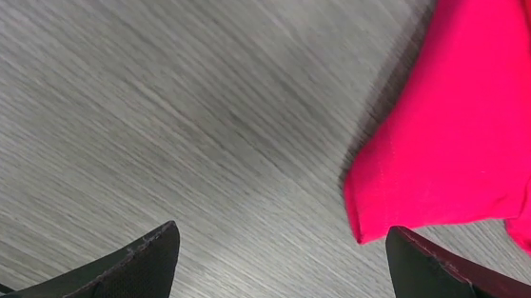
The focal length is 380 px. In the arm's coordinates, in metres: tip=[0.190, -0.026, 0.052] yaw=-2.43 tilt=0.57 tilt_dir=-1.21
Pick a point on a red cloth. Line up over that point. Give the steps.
Red cloth: pixel (488, 136)
Where the gripper would land: (268, 196)
Error right in the picture ≈ 0.114 m
Error up in the picture ≈ 0.028 m
Picture right, in the arm's axes = (cos(yaw), sin(yaw)) = (cos(-2.43), sin(-2.43)) = (-0.757, -0.653)
Picture up, in the arm's axes = (-sin(yaw), cos(yaw)) = (0.653, -0.757)
Move = error right * picture right + error up * picture up = 0.114 * (-0.757, -0.653) + 0.028 * (0.653, -0.757) = (-0.068, -0.096) m
Goal = tip + move = (0.190, -0.026) + (-0.068, -0.096) = (0.122, -0.122) m
Length of the move = sqrt((-0.068)^2 + (-0.096)^2) = 0.118 m
Lined up to begin with (within 0.02 m)? 0.118 >= 0.02, so no
